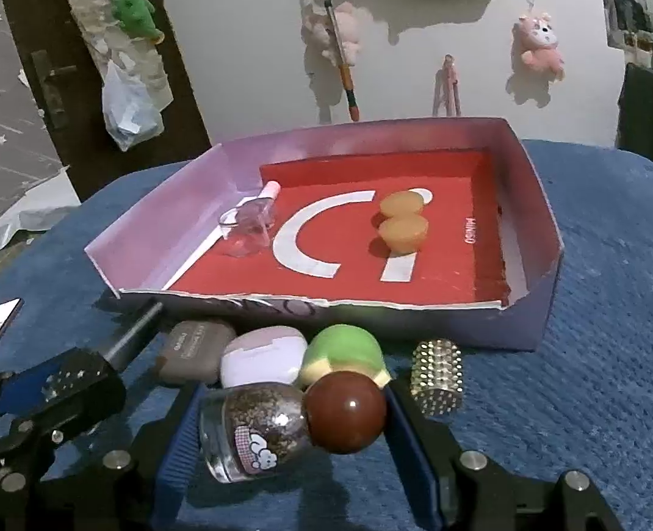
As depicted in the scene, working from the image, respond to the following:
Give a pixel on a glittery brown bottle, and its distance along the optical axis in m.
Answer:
(250, 431), 0.094 m

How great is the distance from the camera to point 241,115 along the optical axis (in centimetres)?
151.9

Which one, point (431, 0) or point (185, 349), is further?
point (431, 0)

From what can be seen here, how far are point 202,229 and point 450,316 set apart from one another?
0.291m

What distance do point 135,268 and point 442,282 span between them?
0.833ft

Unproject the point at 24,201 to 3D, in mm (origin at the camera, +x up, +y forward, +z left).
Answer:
(171, 673, 714)

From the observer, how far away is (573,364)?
0.559 ft

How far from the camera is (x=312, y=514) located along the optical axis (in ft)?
0.457

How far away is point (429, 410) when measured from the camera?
17.1cm

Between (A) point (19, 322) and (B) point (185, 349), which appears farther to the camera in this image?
(A) point (19, 322)

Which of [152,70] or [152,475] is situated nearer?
[152,475]

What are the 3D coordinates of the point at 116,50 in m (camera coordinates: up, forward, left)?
(0.740, 0.955, 0.676)

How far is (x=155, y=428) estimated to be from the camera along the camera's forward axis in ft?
0.271

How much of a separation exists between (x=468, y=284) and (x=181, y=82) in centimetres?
155.5

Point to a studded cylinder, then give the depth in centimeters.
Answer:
(439, 376), 16.3 centimeters

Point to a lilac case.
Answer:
(262, 357)

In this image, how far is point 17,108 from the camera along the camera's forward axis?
62.2 centimetres

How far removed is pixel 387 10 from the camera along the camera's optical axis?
1135 mm

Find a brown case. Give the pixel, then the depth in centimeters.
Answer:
(195, 351), 21.3 centimeters

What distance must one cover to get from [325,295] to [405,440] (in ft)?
0.556

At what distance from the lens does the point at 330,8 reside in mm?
1083

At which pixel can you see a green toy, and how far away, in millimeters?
[342,351], 172 millimeters
